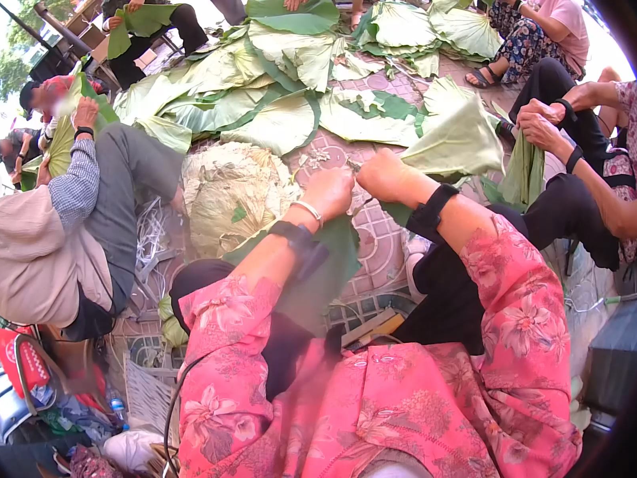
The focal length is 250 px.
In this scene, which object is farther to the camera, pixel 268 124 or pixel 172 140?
pixel 268 124

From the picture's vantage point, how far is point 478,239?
0.243m

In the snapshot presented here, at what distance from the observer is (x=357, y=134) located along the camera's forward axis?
0.772 metres

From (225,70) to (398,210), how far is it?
0.917 m

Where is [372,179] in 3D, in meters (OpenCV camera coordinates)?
(0.079, -0.085, 0.346)

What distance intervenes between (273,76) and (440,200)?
2.724 ft

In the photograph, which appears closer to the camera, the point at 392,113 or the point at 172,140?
the point at 172,140

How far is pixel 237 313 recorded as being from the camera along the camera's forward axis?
26.5 cm

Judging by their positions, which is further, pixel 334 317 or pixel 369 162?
pixel 334 317

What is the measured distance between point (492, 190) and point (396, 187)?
1.978 ft

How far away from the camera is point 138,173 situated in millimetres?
517

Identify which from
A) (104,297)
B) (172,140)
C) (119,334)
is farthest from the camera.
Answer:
(119,334)

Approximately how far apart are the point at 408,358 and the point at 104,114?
0.924 m

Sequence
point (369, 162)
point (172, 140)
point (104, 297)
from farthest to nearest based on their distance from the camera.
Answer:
point (172, 140) > point (104, 297) > point (369, 162)

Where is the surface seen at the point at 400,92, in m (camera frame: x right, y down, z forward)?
(0.338, -0.566, 0.800)

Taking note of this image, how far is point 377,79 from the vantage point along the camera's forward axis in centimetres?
81.9

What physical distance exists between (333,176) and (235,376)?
30.2 centimetres

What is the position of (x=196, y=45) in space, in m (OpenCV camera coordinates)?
(-0.717, -1.205, 1.017)

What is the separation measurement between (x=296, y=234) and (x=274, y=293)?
0.081 metres

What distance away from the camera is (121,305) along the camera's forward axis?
0.467 m

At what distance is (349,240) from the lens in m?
0.482

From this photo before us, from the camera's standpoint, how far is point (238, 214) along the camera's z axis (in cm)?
72.2

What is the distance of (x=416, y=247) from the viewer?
2.095ft
